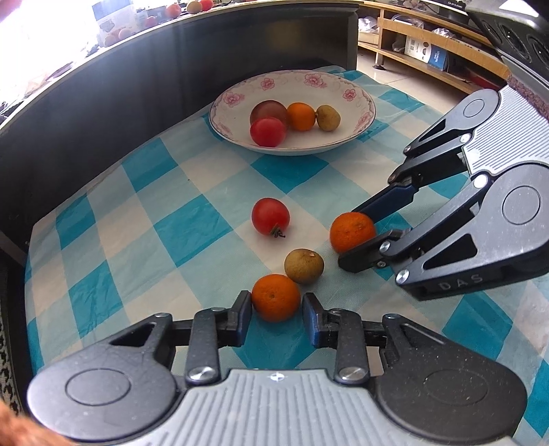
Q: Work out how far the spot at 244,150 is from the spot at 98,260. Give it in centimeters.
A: They're about 18.7 cm apart.
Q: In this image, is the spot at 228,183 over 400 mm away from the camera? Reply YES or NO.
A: NO
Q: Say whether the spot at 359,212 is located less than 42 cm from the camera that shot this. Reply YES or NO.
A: YES
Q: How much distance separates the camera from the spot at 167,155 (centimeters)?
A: I'd say 26.3 cm.
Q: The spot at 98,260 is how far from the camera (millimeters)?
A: The spot at 98,260 sits about 198 mm away.
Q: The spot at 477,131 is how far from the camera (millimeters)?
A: Maybe 101 mm.
